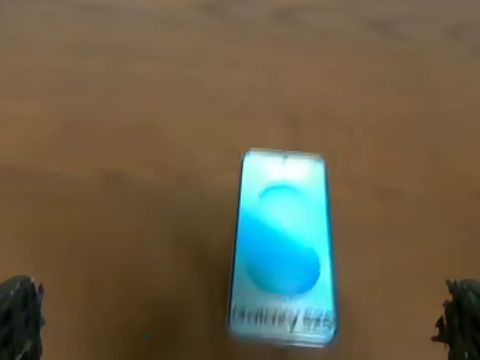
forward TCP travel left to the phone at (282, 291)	6 inches.
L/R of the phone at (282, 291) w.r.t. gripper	Right.
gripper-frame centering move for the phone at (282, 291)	Right by 1 inch; down by 6 inches.
